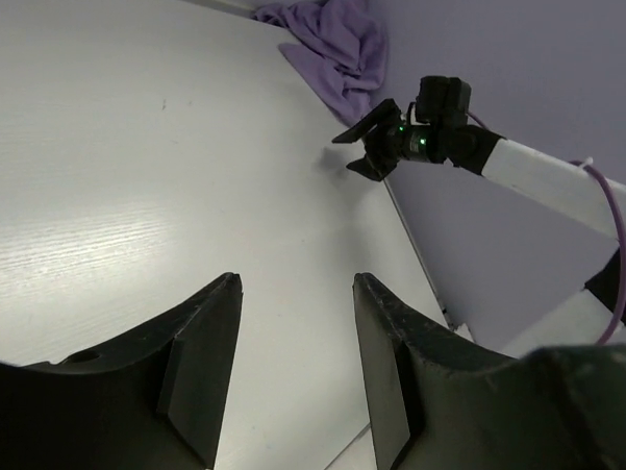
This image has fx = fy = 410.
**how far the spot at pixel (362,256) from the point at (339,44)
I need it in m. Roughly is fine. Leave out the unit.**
0.44

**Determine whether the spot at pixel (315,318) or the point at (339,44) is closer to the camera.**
spot at pixel (315,318)

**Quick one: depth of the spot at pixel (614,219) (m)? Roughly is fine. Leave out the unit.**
0.44

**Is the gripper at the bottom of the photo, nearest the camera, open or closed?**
It is open, with a clear gap between its two fingers.

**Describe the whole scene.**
A wrist camera looks down at a mostly bare white tabletop, with two dark gripper fingers in the foreground. A crumpled purple cloth lies at the top edge of the table. On the right, a white robot arm with a black gripper and a purple cable reaches over the table's edge, against a plain greyish-purple background.

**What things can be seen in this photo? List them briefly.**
White tabletop, purple cloth, robot arm with gripper, dark gripper fingers, purple cable

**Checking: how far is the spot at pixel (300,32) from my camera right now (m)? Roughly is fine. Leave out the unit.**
0.81

